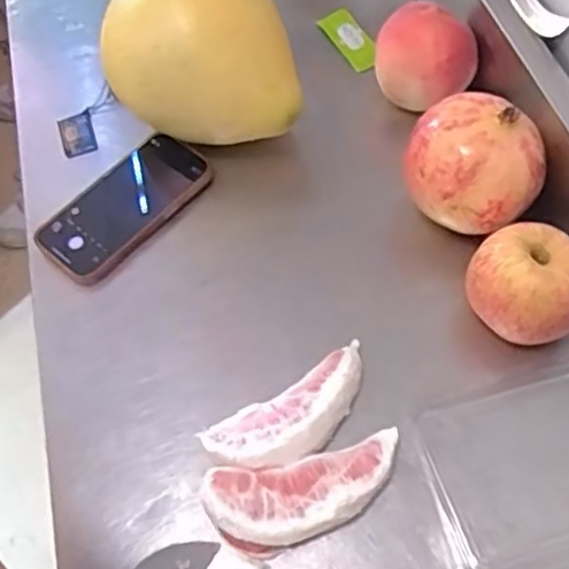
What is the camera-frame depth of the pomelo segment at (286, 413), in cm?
50.1
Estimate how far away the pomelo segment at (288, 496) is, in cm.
47.2
